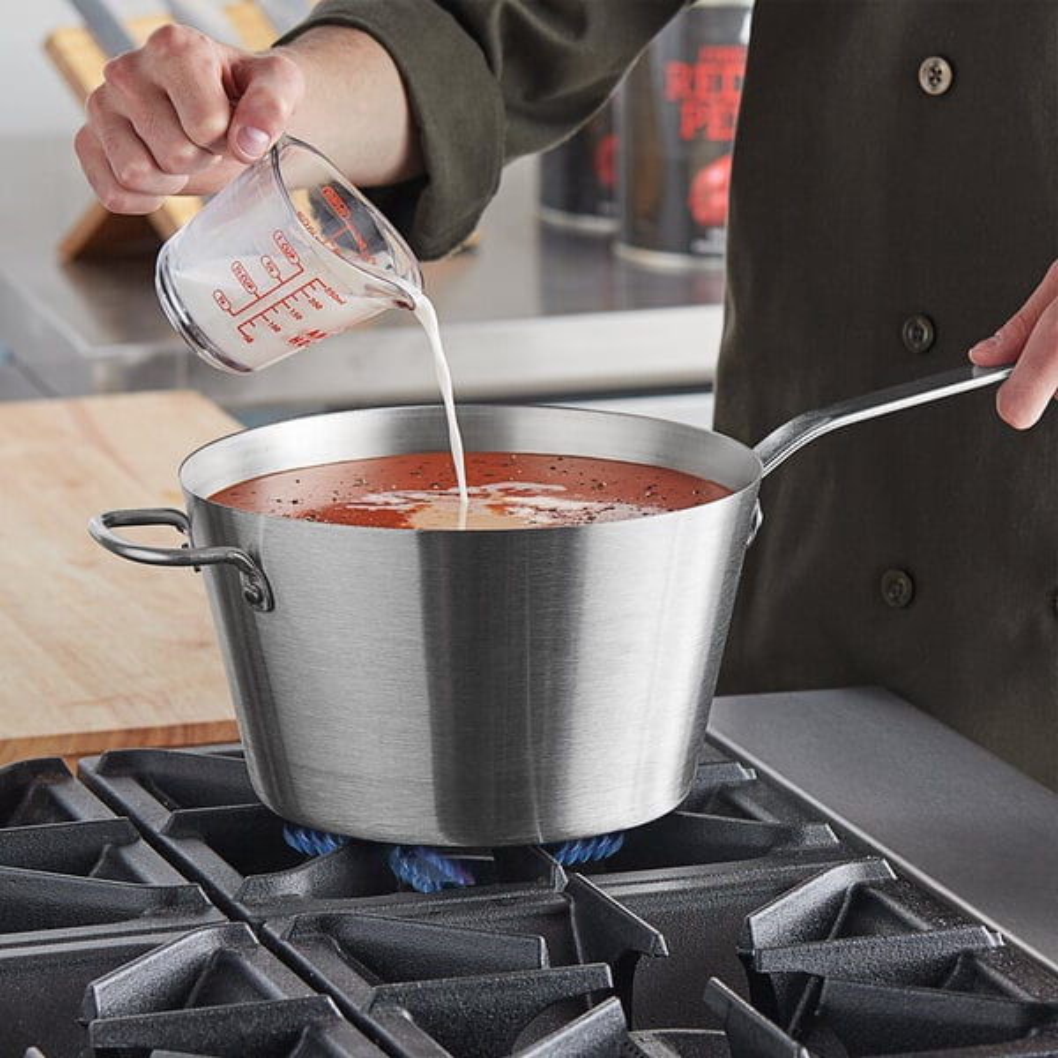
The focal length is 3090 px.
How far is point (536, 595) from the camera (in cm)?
123.6
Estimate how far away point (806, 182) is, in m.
1.832
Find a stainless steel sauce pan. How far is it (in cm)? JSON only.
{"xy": [478, 630], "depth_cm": 124.2}
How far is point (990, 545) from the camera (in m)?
1.710
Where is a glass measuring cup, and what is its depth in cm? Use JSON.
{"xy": [283, 263], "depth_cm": 143.5}
